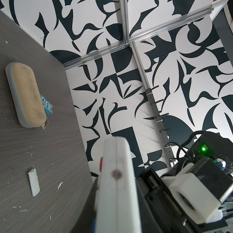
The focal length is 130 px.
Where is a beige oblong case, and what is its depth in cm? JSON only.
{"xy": [26, 94], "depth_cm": 35.7}
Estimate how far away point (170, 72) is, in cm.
77.9
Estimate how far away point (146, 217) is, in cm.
6.4
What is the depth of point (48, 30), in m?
0.58
